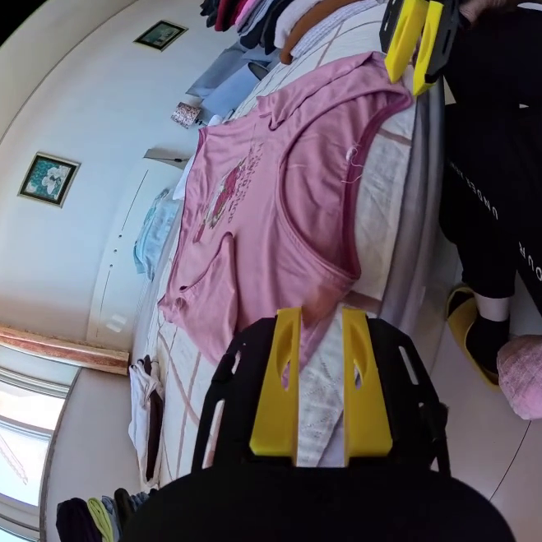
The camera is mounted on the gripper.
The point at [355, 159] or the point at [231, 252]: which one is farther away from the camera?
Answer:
the point at [231, 252]
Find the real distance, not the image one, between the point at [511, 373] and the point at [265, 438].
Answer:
32.5 centimeters
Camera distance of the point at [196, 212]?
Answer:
65.7 centimeters
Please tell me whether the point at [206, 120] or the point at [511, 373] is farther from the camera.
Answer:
the point at [206, 120]
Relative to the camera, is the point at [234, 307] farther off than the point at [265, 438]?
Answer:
yes
